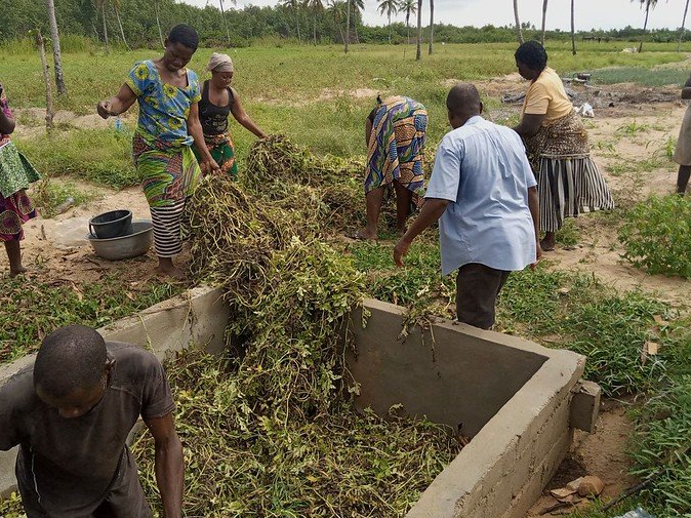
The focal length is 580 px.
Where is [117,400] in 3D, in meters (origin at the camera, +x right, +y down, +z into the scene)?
(-0.75, 0.46, 1.88)

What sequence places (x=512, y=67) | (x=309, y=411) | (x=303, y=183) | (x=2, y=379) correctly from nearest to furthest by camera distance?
(x=2, y=379)
(x=309, y=411)
(x=303, y=183)
(x=512, y=67)

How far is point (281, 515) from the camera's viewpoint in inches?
114

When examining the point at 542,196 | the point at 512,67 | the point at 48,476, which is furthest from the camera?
the point at 512,67

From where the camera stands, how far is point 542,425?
280cm

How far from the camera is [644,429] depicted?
2.98 metres

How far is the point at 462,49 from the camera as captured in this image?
130ft

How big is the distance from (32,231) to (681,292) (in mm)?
5812

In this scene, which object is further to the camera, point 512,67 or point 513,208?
point 512,67

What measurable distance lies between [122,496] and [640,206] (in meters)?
4.43

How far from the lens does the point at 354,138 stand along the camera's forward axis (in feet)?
29.7

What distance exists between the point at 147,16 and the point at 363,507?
2469 inches

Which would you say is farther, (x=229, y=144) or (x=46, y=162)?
(x=46, y=162)

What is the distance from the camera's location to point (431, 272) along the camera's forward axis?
438 cm

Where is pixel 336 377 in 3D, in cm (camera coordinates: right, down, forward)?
(-6, 76, 372)

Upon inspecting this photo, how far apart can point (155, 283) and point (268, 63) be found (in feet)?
78.4

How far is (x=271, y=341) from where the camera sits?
369 cm

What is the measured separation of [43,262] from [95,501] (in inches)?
129

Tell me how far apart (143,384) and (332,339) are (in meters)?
2.03

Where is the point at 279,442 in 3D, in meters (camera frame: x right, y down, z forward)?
(-0.38, 1.06, 3.35)

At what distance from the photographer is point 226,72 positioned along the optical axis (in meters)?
4.93

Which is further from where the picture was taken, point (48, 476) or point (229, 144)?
point (229, 144)

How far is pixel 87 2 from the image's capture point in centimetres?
5220
